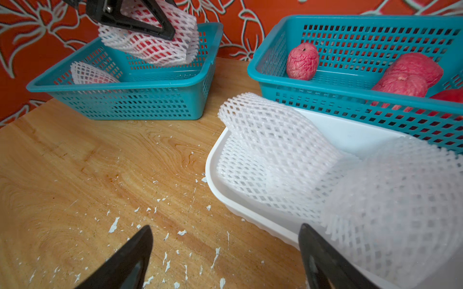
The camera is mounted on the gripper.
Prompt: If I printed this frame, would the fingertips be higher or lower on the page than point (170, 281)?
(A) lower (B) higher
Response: B

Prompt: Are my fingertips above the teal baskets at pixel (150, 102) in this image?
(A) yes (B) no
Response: B

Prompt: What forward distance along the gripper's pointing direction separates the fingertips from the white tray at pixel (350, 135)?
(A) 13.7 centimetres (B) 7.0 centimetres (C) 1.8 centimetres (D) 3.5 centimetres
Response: A

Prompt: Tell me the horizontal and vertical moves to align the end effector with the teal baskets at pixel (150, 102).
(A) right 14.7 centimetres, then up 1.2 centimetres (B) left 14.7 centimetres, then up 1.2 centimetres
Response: B

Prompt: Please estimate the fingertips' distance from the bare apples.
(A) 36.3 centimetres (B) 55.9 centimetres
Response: A

